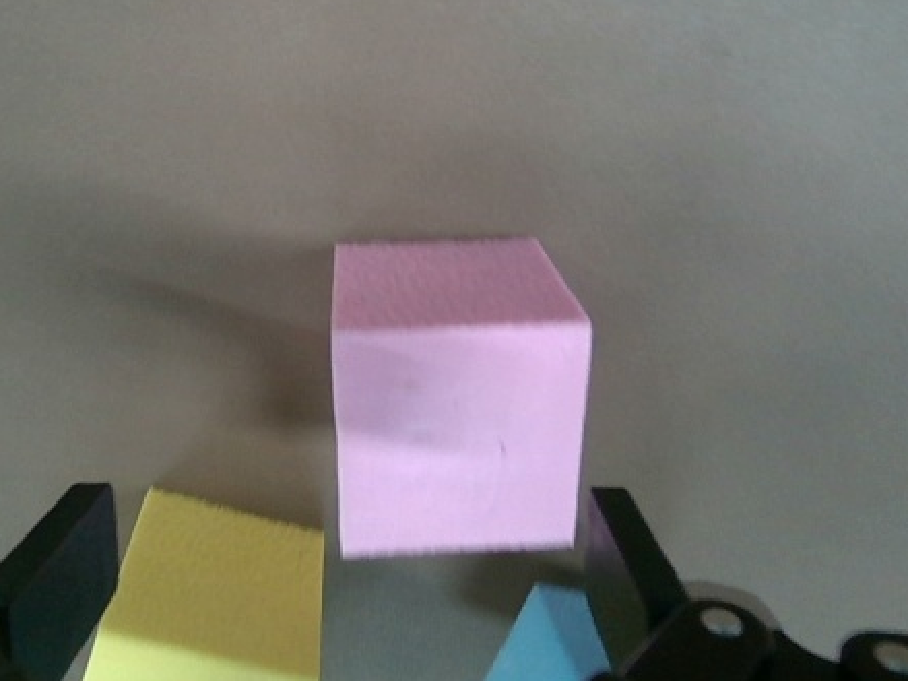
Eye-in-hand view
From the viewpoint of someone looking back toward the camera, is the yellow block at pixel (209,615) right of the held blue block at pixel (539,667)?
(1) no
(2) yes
(2) yes
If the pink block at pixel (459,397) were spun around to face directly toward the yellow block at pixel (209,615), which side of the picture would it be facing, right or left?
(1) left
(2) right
(1) left
